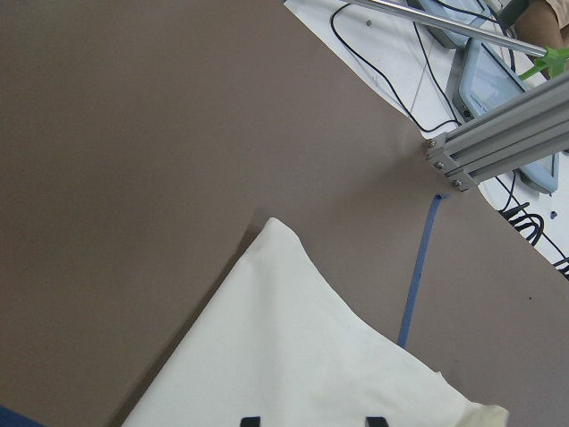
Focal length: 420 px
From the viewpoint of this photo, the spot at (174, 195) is 28.9 cm away.
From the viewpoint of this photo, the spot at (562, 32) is 107.6 cm away.
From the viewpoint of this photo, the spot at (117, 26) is 30.5 cm away.
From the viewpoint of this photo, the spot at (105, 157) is 27.1 cm away.
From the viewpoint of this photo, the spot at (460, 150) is 44.6 cm away.
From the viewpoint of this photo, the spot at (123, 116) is 28.7 cm away.
